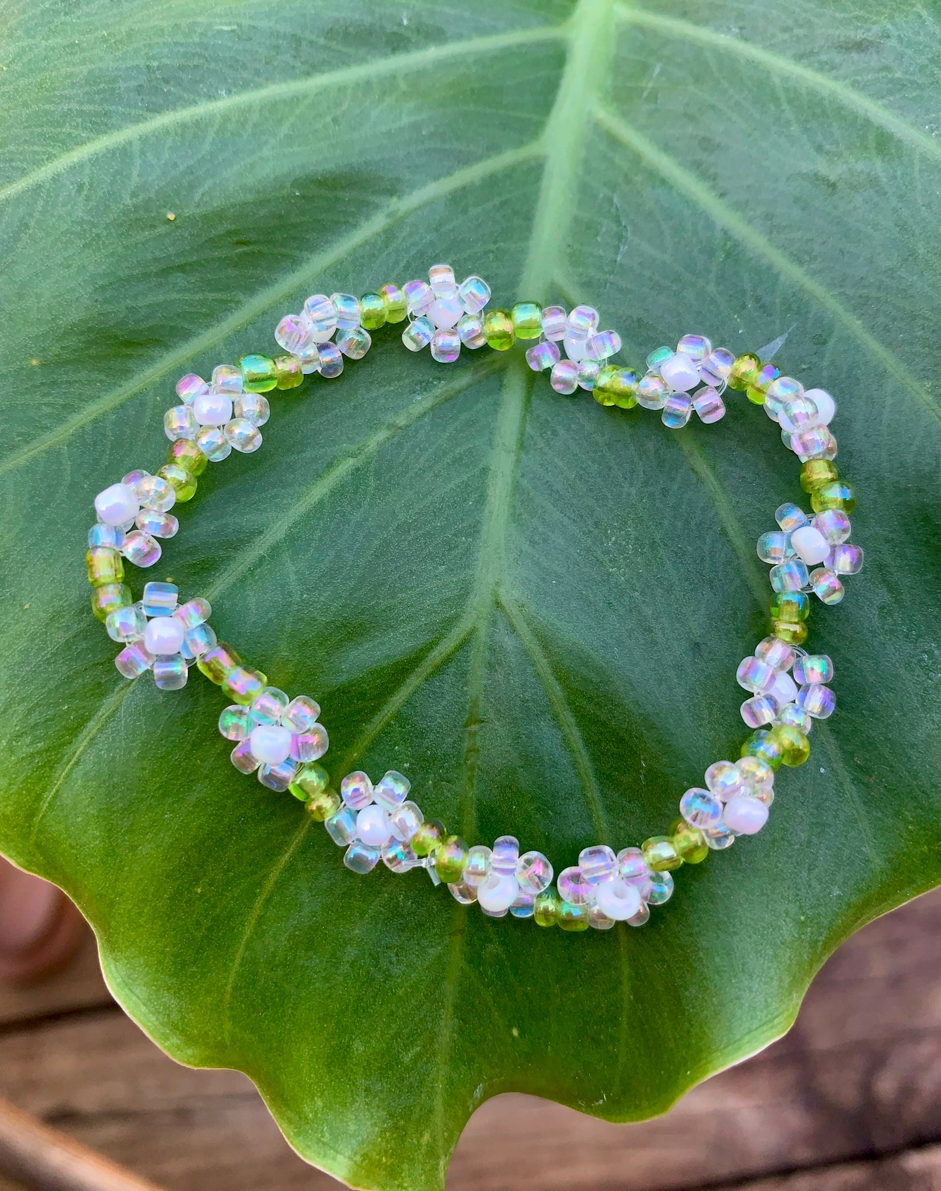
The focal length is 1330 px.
In reality, the beaded bracelet is 68 millimetres wide.
